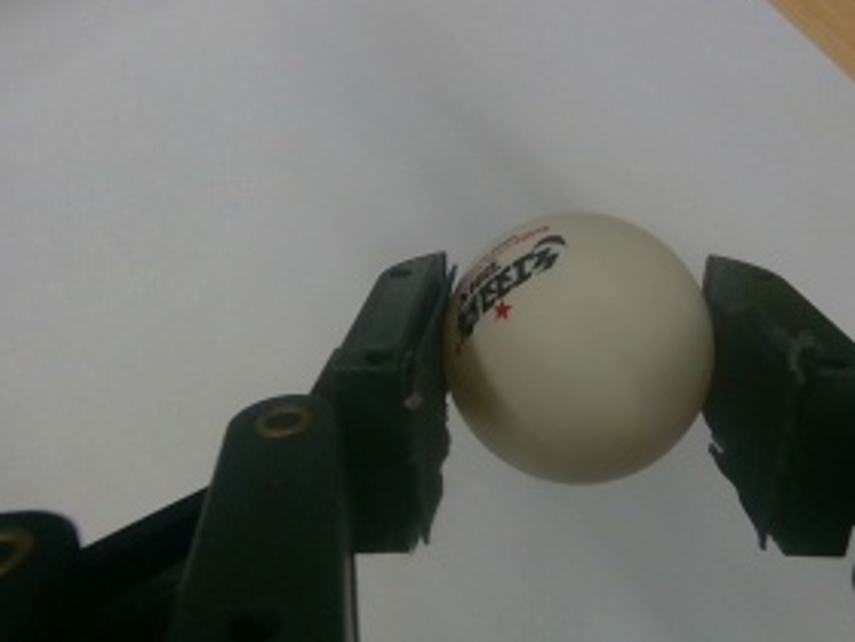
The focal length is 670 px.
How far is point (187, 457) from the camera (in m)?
0.24
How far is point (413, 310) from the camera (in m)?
0.09
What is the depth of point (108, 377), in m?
0.24
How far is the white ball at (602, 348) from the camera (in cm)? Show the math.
True size ≈ 3.7 cm
Opposite edges: (447, 348), (713, 348)
Size in pixels = 713 − 447 = 266 px
Depth = focal length × true size ÷ size in pixels = 670 × 3.7 ÷ 266 = 9.3 cm
